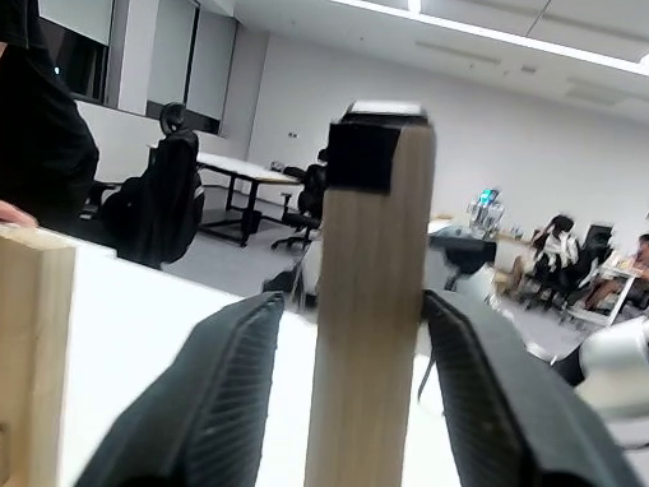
In three-dimensional space, how far apart are the spot at <348, 255> and the spot at <347, 186>?
Roughly 0.7 inches
How far does the spot at <576, 379> sit from the spot at <348, 486>?
Roughly 12.1 inches
The spot at <348, 486> is how far from the camera?
Roughly 4.1 inches
Estimate how far from the lens the spot at <348, 255> is.
Roughly 3.9 inches
the spot at <114, 443> or the spot at <576, 379> nearer to camera
The spot at <114, 443>
From the viewpoint of this shot, is the spot at <327, 351> under 6 inches away?
Yes
Work out how far the spot at <347, 186> is from the camera's viewpoint.
Roughly 3.9 inches
